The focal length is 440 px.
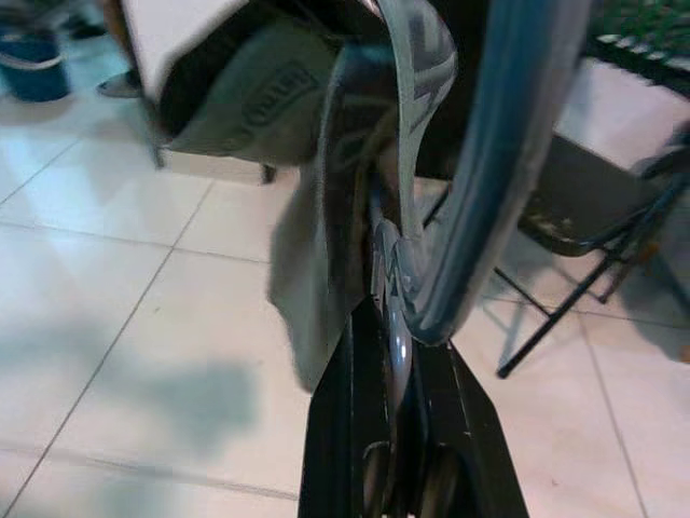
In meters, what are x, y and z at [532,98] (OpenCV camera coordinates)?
(0.024, -0.020, 0.056)

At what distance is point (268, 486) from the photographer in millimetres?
741

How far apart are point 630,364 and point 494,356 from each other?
0.928 feet

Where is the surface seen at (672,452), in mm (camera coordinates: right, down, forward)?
(594, 361, 800)

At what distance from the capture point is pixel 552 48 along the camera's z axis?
52mm

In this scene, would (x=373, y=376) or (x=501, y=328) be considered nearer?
(x=373, y=376)

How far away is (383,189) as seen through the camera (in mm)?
115

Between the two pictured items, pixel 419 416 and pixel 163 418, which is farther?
pixel 163 418

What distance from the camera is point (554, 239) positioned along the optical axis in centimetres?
75.7

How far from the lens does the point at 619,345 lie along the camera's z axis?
94.6 centimetres

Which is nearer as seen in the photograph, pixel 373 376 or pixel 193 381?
pixel 373 376

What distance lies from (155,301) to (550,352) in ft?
2.863

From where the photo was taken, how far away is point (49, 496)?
0.719 m

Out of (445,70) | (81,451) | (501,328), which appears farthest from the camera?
(501,328)

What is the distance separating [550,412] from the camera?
844mm

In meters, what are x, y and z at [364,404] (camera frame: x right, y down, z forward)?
(0.003, 0.023, 0.068)

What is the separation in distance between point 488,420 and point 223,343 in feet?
2.961

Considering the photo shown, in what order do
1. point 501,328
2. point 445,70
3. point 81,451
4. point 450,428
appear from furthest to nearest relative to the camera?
1. point 501,328
2. point 81,451
3. point 445,70
4. point 450,428

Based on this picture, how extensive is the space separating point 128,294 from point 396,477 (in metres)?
1.040

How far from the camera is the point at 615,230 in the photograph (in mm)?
787

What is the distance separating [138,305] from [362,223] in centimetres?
97.5

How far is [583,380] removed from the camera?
890 mm

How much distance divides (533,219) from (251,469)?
25.97 inches
